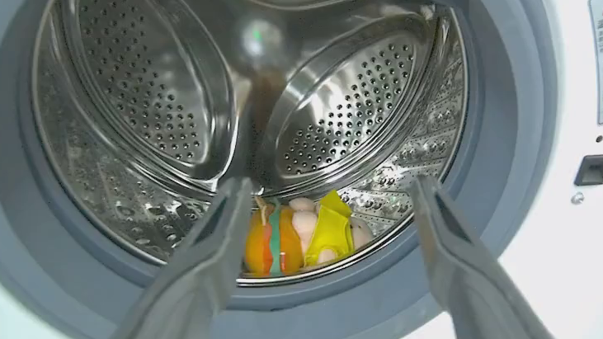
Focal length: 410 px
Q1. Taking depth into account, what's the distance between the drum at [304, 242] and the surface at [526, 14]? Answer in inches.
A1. 13.7in

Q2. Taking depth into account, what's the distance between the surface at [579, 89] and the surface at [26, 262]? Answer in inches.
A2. 13.1in

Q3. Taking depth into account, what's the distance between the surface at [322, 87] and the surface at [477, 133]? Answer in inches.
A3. 14.5in

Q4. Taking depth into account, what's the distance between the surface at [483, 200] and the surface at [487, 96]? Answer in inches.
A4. 2.8in

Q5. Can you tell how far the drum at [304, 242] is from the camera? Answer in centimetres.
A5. 47.8cm

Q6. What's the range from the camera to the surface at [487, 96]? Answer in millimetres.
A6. 243mm

